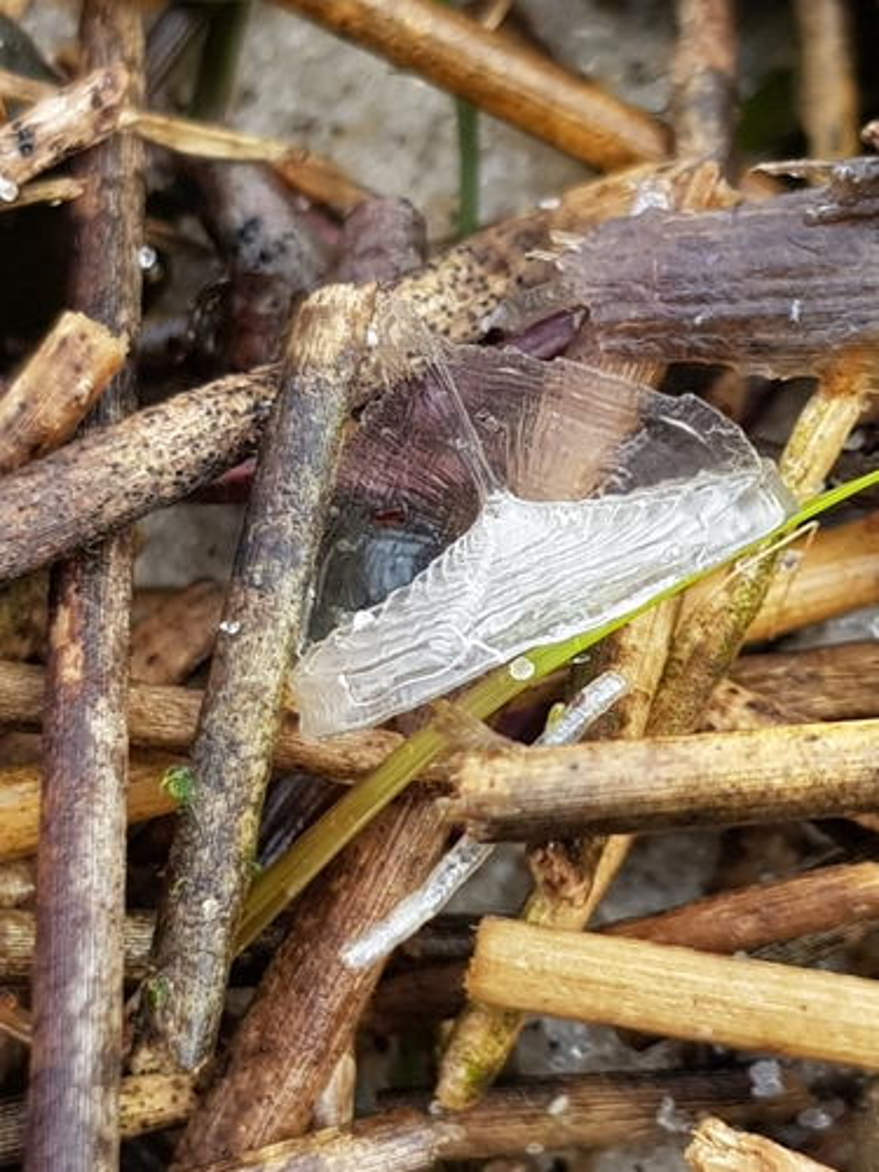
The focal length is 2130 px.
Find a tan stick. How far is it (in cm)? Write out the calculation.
Pixel: (249, 680)
Edges: (165, 1067), (341, 287)
Size in pixels = √((341 − 165)² + (1067 − 287)²) = 800 px
True size ≈ 7.1 cm
Depth = focal length × true size / size in pixels = 2130 × 7.1 / 800 = 18.9 cm
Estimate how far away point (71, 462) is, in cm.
19.6
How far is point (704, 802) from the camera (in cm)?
19.0
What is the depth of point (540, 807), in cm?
18.9
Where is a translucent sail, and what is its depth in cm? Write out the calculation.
Pixel: (530, 526)
Edges: (291, 680), (718, 413)
Size in pixels = √((718 − 291)² + (680 − 413)²) = 504 px
True size ≈ 4.7 cm
Depth = focal length × true size / size in pixels = 2130 × 4.7 / 504 = 19.9 cm
